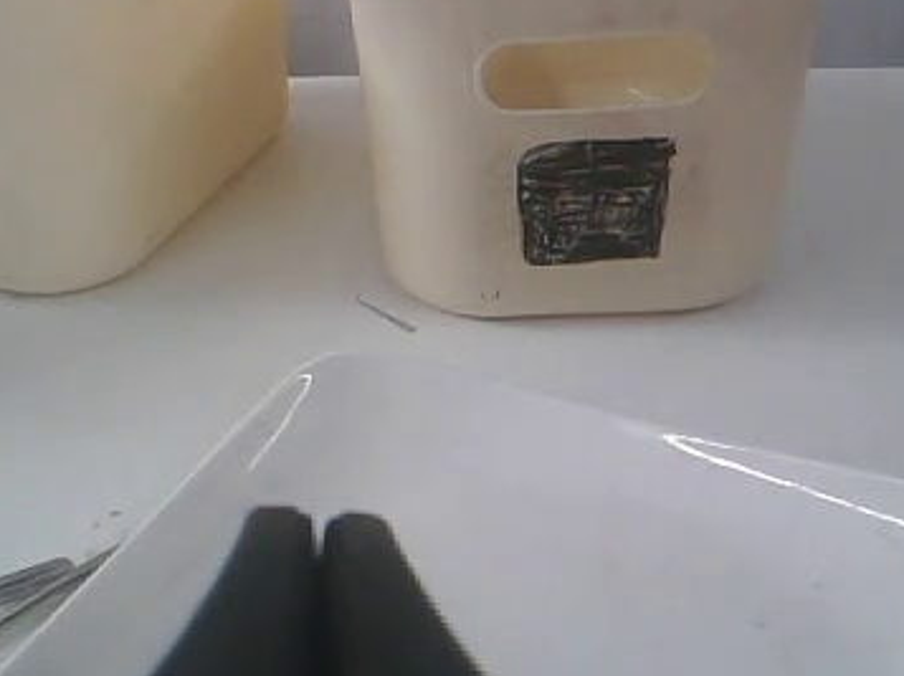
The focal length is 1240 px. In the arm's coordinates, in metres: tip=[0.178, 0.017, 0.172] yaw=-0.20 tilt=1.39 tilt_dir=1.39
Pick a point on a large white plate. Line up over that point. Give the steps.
Large white plate: at (725, 667)
Where the gripper would land: below the picture
Gap right in the picture ≈ 0.091 m
Gap up in the picture ≈ 0.147 m
Picture right, in the arm's axes = (cos(yaw), sin(yaw)) = (cos(-0.20), sin(-0.20)) = (0.980, -0.199)
Picture up, in the arm's axes = (-sin(yaw), cos(yaw)) = (0.199, 0.980)
Move = gap right * picture right + gap up * picture up = 0.091 * (0.980, -0.199) + 0.147 * (0.199, 0.980) = (0.118, 0.126) m
New position = tip + move = (0.178, 0.017) + (0.118, 0.126) = (0.296, 0.143) m
Length of the move = sqrt(0.118^2 + 0.126^2) = 0.173 m
Lined up before moving (within 0.02 m)? 0.173 >= 0.02, so no
